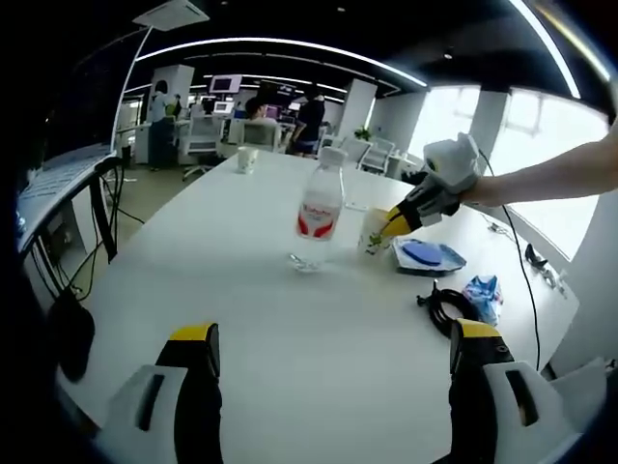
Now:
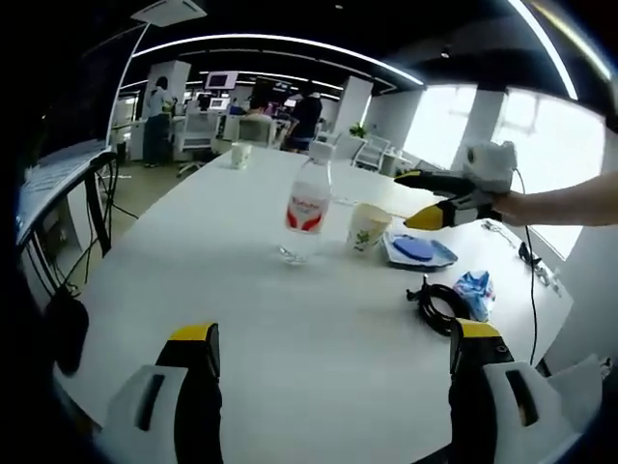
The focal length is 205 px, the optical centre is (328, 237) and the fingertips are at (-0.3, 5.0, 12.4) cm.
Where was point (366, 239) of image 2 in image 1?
[378, 241]
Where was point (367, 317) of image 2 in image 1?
[376, 322]
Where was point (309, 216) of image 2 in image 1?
[321, 223]
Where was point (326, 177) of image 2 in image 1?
[339, 184]
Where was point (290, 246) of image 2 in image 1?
[301, 253]
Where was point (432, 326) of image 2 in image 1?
[442, 331]
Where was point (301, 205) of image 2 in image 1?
[313, 212]
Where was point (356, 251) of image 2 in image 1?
[368, 256]
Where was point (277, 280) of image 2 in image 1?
[287, 287]
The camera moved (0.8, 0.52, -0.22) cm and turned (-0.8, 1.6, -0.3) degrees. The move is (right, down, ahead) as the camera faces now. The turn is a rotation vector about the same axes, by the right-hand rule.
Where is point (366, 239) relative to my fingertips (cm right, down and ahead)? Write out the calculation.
Same point in image 1: (378, 241)
Lens distortion: small
Corrected for the turn = (378, 241) rotated by (0.8, -1.6, 0.3) degrees = (372, 238)
Disparity in x = 372 − 366 = 6 px, too small to triangulate
Estimated depth ≈ 34.7 cm
Right of the camera ≈ 6.6 cm
Down from the camera ≈ 0.2 cm
From the fingertips = (right, down, depth) − fingertips = (6.6, 0.2, 34.7) − (-0.3, 5.0, 12.4) = (6.9, -4.8, 22.3) cm
Between the fingers? no
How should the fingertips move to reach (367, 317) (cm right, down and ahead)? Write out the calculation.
Same point in image 1: (376, 322)
Lens distortion: small
Corrected for the turn = (376, 322) rotated by (0.8, -1.6, 0.3) degrees = (369, 318)
Disparity in x = 369 − 367 = 2 px, too small to triangulate
Estimated depth ≈ 25.4 cm
Right of the camera ≈ 5.2 cm
Down from the camera ≈ 10.6 cm
From the fingertips = (right, down, depth) − fingertips = (5.2, 10.6, 25.4) − (-0.3, 5.0, 12.4) = (5.5, 5.6, 13.0) cm
Between the fingers? no
